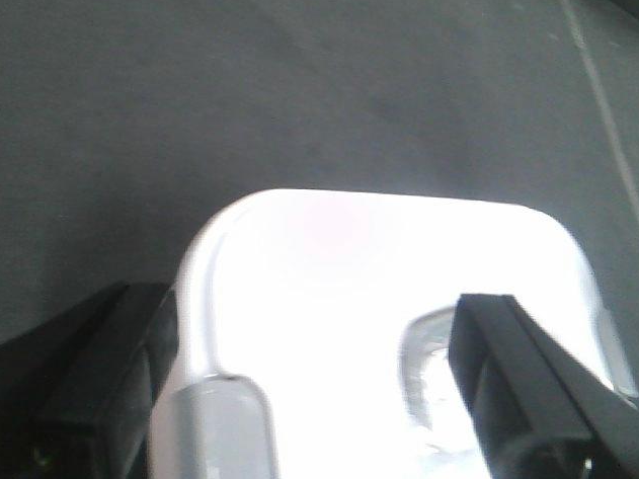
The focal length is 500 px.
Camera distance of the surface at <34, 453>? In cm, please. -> 7.3 centimetres
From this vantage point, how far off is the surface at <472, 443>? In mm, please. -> 238 millimetres
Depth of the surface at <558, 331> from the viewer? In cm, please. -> 34.0 centimetres
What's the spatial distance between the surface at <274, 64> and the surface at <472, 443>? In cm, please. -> 40.5 centimetres
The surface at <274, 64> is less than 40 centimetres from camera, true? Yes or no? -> no
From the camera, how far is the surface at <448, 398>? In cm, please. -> 26.5 centimetres
